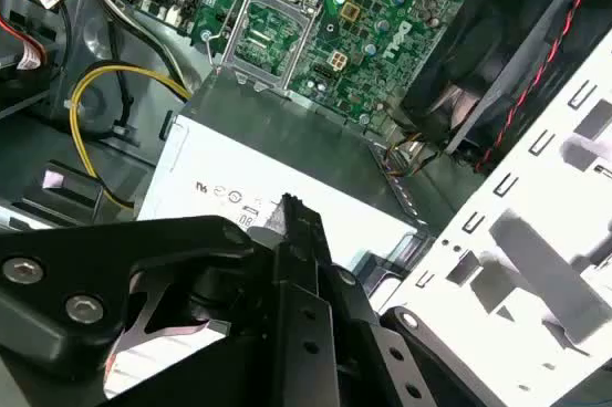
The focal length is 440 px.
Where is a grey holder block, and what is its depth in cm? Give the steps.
Location: (576, 305)
Endpoints: (531, 286), (564, 261)
Apparent size = √((564 − 531)² + (286 − 261)²) = 41 px
Actual size ≈ 3.0 cm
Distance = focal length × actual size / apparent size = 440 × 3.0 / 41 = 32.2 cm
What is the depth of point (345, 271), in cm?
13.2
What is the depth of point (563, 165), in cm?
36.1
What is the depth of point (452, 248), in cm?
21.6
